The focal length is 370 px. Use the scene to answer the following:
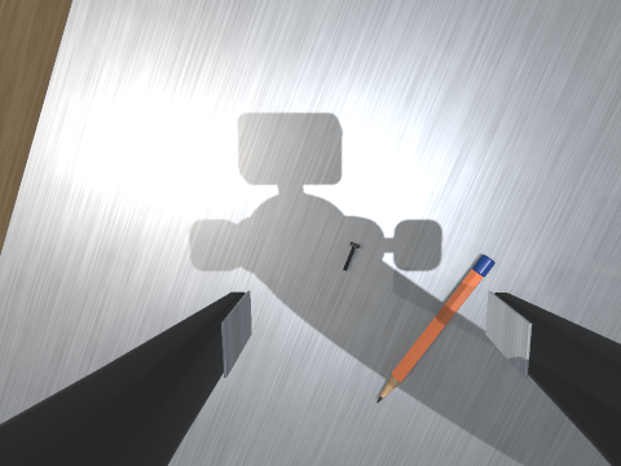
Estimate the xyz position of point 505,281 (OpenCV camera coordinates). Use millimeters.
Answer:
(141, 35, 258)

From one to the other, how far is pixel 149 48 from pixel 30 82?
1.198 ft

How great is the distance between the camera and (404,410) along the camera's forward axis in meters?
0.28

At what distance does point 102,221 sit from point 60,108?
0.08 meters

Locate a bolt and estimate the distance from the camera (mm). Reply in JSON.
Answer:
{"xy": [351, 254], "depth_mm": 258}

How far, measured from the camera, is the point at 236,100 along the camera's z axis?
0.833 ft

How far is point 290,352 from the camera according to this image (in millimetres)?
277

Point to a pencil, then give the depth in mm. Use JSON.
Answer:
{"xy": [439, 322], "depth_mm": 256}

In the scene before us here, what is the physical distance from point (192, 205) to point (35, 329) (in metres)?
0.15

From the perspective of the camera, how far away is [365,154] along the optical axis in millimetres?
253

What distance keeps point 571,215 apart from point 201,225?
0.26 metres

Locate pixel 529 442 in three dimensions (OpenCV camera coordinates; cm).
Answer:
(17.0, 16.2, 27.4)

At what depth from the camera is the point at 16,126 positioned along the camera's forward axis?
51.7cm

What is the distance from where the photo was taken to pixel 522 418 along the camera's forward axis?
0.27 metres

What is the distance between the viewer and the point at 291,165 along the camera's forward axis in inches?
10.13

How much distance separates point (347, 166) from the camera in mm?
255
